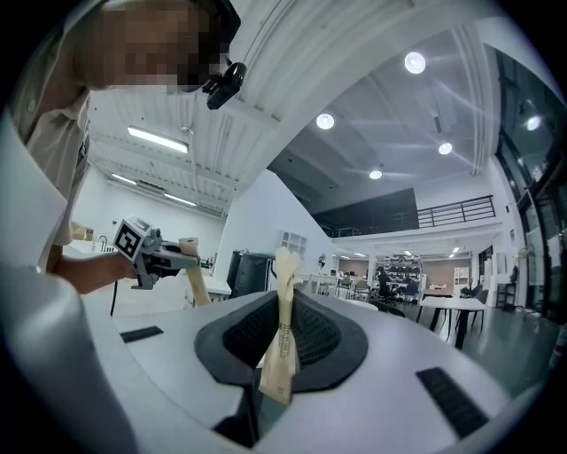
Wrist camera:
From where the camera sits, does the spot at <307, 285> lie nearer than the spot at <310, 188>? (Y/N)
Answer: Y
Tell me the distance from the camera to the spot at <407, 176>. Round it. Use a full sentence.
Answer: Looking through the camera, the spot at <407, 176> is about 4.7 m away.
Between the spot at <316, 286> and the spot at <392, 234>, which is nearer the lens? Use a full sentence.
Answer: Of the spot at <392, 234> and the spot at <316, 286>, nearest the camera position is the spot at <316, 286>.
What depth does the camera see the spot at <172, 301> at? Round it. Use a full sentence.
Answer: The camera sees the spot at <172, 301> at a depth of 2.1 m.
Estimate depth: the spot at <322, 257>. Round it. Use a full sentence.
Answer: Along the camera's viewing axis, the spot at <322, 257> is 5.0 m out.
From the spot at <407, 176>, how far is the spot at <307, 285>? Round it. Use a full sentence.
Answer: The 3D distance between the spot at <407, 176> and the spot at <307, 285> comes to 6.5 m.
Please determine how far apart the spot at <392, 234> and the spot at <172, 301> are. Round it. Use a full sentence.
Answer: A string stretched from the spot at <392, 234> to the spot at <172, 301> would measure 7.6 m.
